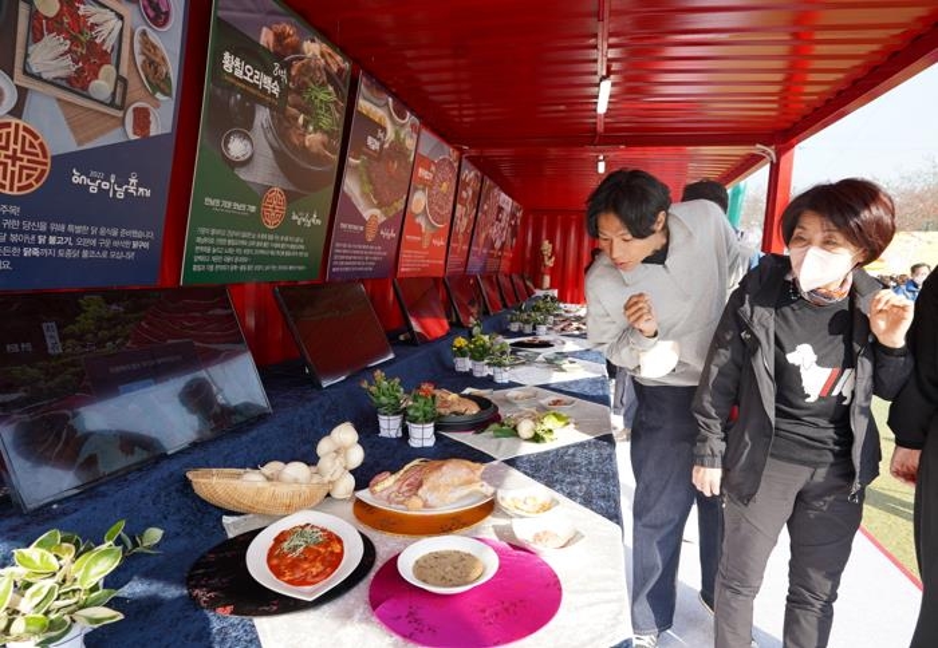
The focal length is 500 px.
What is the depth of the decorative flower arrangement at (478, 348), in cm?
300.0
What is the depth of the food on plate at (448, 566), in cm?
105.9
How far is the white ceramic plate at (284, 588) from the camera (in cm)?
110.1
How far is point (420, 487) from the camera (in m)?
1.395
